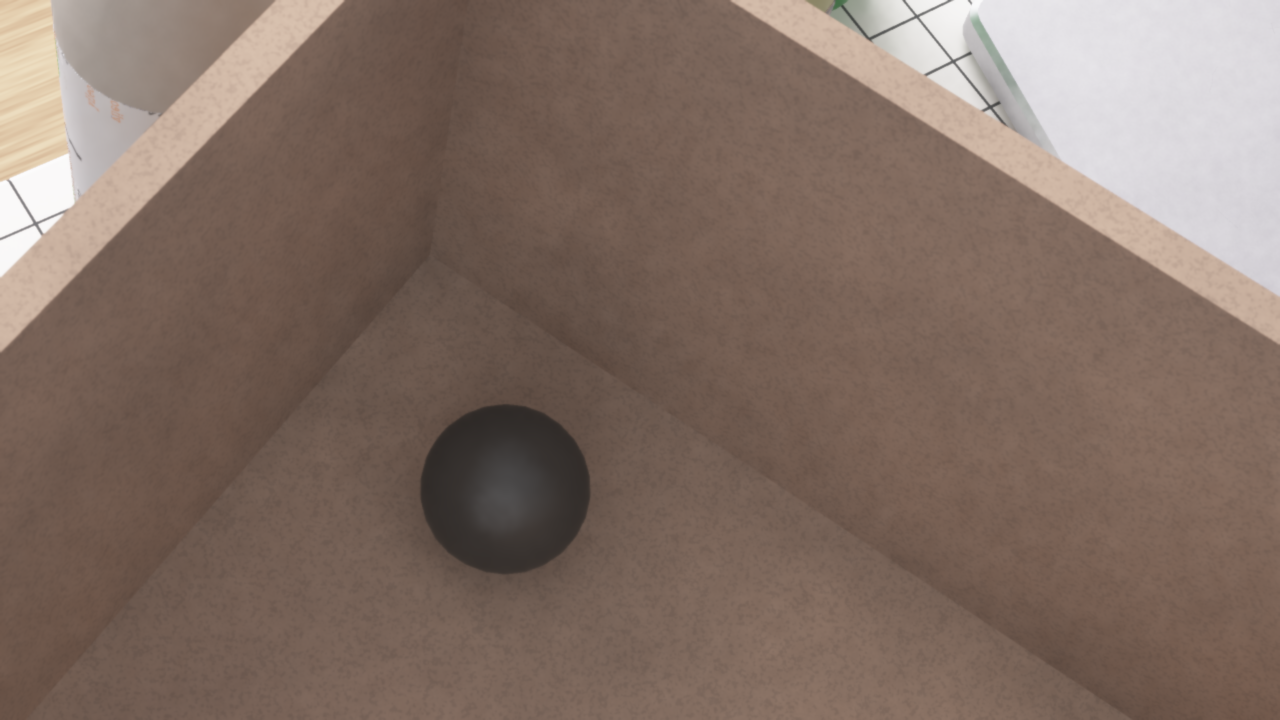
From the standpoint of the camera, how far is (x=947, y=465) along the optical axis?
1.765 ft

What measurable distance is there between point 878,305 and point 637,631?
11.7 cm

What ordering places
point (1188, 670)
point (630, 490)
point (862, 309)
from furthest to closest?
1. point (630, 490)
2. point (1188, 670)
3. point (862, 309)

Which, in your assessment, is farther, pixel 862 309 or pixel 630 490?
pixel 630 490

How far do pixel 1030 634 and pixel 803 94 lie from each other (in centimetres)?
18.1

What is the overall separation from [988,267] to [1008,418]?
5.1 cm

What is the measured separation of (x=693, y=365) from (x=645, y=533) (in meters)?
0.047

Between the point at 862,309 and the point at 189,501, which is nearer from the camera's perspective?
the point at 862,309

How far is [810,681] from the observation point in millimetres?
568

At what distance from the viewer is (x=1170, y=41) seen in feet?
2.221

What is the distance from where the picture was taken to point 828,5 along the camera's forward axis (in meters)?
0.571

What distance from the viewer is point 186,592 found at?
0.552m

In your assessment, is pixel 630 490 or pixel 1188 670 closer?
pixel 1188 670

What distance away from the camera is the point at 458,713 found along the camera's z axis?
0.548 m

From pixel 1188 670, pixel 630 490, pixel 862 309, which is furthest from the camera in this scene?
pixel 630 490

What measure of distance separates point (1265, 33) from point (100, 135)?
1.189 ft

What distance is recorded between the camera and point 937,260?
0.480m

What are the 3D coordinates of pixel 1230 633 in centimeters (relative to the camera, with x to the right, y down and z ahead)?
(14.0, 6.5, 52.1)

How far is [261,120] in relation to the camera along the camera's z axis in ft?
1.437

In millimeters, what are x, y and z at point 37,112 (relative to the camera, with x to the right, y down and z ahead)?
(-408, -167, 1492)

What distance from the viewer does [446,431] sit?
550 mm

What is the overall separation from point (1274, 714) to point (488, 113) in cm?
24.1

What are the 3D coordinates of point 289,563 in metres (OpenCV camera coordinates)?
(-0.089, 0.052, 0.560)
